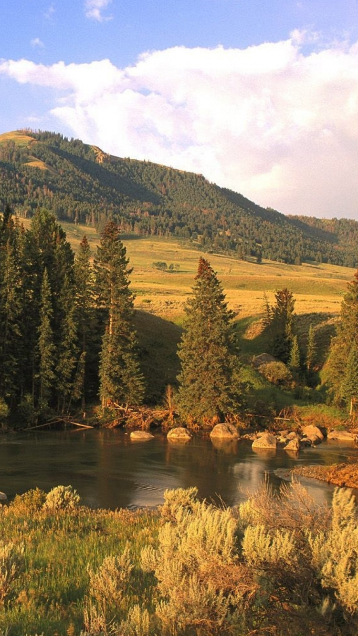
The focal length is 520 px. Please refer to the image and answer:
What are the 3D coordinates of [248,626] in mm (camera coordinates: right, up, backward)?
(960, -4235, -7102)

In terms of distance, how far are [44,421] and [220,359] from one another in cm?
1769

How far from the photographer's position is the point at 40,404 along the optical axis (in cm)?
4834

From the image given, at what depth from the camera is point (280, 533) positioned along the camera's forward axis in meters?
8.15

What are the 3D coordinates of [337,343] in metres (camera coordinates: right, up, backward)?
(17.66, -2.84, -57.59)

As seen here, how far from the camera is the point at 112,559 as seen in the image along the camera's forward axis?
9.22 metres

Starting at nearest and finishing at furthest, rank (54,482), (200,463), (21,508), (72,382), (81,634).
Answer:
(81,634) < (21,508) < (54,482) < (200,463) < (72,382)

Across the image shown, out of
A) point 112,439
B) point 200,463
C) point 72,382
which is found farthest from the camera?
point 72,382

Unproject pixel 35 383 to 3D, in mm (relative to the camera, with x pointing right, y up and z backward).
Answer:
(-13990, -6355, -50469)

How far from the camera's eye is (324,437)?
4631 centimetres

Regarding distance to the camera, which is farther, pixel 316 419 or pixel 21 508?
pixel 316 419

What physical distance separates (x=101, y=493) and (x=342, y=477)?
14600 millimetres

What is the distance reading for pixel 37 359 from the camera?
1946 inches

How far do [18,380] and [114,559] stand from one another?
42145 mm

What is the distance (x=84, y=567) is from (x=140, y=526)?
15.6ft

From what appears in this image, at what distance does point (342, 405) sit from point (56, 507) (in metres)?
43.1

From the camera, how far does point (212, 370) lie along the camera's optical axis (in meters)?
48.3

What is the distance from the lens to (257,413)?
51.5 m

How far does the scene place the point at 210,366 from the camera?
158 feet

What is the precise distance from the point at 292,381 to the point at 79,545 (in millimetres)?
51551

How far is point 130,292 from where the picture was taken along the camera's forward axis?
172 ft

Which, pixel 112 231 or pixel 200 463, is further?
pixel 112 231

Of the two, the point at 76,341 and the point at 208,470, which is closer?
the point at 208,470
